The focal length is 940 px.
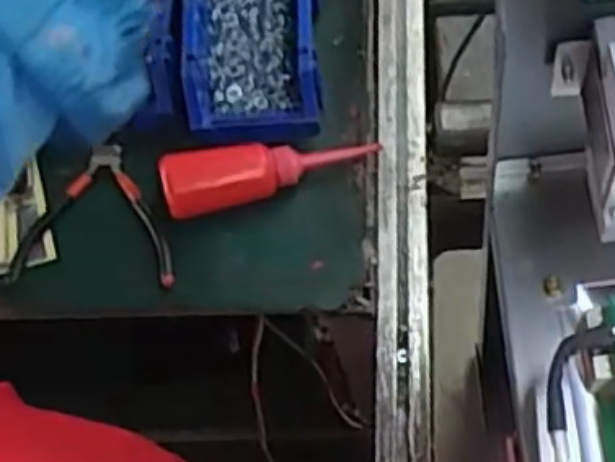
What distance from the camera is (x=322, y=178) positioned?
0.766 m

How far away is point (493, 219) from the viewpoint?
1.500ft

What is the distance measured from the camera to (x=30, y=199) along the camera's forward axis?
793 mm

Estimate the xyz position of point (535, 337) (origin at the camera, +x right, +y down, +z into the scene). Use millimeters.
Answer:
(105, 48, 423)

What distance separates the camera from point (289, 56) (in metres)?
0.808

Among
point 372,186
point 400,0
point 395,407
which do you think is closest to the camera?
point 395,407

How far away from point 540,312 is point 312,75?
0.368 meters

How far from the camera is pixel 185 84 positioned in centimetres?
76.9

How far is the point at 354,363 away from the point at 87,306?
431 millimetres

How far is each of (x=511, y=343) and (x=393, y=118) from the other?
41.8 centimetres

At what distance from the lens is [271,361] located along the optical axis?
1148 millimetres

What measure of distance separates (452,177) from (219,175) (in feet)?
1.373

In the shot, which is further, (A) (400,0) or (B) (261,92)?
(A) (400,0)

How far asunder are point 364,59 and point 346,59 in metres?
0.016

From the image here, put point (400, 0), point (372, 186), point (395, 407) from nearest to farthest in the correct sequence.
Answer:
point (395, 407) → point (372, 186) → point (400, 0)

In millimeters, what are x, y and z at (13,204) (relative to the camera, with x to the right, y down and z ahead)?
(-232, -18, 790)

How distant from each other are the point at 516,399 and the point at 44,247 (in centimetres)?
47.1

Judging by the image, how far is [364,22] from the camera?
821mm

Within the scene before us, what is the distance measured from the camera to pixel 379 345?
0.730 m

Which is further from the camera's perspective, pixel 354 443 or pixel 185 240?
pixel 354 443

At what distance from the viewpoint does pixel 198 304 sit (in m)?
0.752

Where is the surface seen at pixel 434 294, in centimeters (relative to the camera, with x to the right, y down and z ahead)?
(10.2, 5.1, 75.0)
